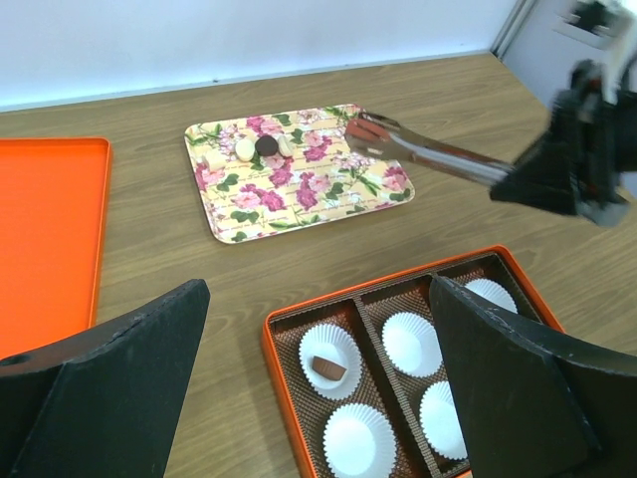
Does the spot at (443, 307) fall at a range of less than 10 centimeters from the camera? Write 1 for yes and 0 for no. 0
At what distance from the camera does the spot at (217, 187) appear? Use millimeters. 523 millimeters or so.
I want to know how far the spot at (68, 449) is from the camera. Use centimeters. About 7.0 centimeters.
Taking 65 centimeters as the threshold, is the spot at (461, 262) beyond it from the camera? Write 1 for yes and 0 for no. 0
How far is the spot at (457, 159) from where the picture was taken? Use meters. The camera is 0.365 meters from the spot at (457, 159).
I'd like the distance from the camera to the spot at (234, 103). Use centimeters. It's about 62.1 centimeters away.
